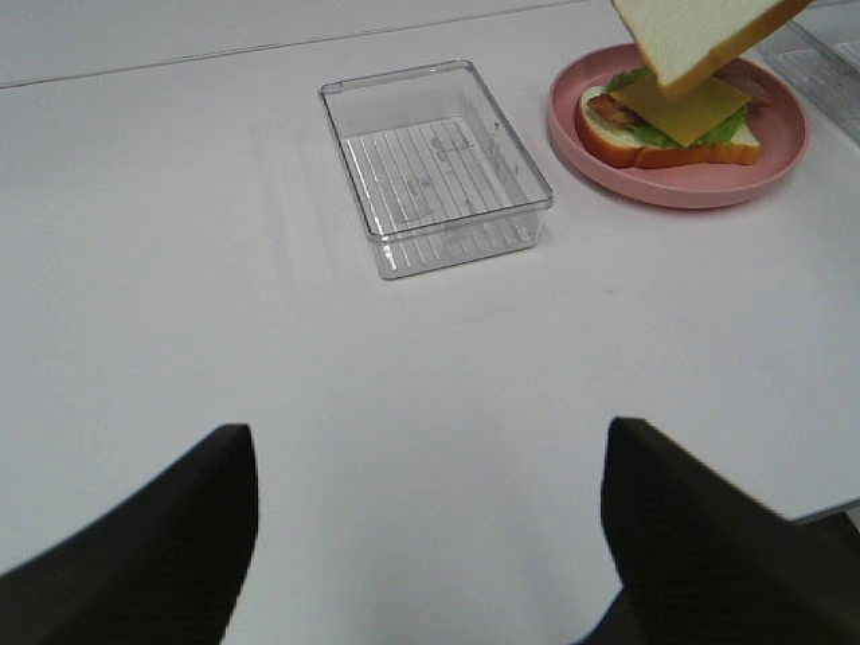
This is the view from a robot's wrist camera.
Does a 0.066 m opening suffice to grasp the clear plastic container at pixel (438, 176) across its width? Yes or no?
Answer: No.
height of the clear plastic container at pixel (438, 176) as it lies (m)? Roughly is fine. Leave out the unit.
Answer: 0.05
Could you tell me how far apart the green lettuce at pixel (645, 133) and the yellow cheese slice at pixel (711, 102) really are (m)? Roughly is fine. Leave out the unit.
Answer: 0.06
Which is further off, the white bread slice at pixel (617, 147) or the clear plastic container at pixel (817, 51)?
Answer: clear plastic container
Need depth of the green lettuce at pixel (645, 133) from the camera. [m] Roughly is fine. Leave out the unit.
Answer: 0.54
